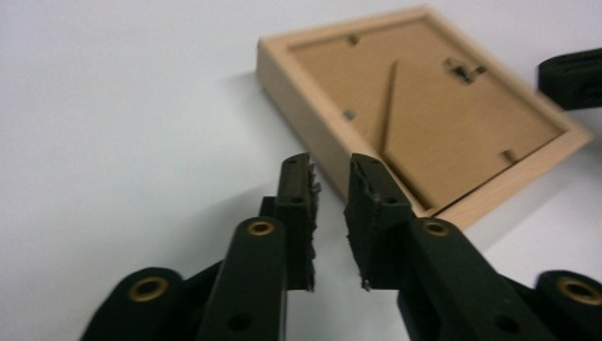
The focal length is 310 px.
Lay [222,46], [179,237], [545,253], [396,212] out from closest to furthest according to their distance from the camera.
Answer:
[396,212], [179,237], [545,253], [222,46]

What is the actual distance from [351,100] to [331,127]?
24mm

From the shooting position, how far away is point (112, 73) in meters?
0.16

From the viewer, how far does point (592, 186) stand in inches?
6.86

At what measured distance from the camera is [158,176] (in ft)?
0.44

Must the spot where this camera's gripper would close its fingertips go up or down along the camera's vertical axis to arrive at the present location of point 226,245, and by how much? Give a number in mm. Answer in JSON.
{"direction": "down", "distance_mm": 27}

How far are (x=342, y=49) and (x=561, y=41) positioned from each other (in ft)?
0.78

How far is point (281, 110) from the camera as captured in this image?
156 millimetres

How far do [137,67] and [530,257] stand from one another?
22.0cm

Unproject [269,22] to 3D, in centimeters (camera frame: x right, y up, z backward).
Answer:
(-2.2, 10.3, -21.2)

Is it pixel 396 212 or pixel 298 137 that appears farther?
pixel 298 137

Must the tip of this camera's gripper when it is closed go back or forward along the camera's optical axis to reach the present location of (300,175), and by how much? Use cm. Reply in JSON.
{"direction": "back", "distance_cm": 2.2}

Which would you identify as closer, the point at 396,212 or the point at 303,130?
the point at 396,212

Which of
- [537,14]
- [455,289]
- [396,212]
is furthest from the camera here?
[537,14]

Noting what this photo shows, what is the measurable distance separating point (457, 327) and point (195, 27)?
0.21 metres

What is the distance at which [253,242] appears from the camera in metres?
0.07

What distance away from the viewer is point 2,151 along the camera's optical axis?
0.13 metres

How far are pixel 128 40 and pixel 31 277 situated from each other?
135mm

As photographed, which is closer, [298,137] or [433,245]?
[433,245]

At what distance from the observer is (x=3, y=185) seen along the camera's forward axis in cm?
12.0

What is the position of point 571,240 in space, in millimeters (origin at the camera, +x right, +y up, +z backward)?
(133, -34, -150)

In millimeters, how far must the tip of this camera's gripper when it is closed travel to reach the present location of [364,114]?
41

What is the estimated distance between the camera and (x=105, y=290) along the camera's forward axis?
0.11 meters

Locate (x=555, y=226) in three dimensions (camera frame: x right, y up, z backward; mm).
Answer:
(128, -28, -154)

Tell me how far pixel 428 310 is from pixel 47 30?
0.749ft

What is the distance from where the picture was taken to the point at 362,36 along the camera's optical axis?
0.564 ft

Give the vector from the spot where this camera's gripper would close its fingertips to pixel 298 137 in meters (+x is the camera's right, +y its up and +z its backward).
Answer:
(-0.011, 0.019, -0.047)
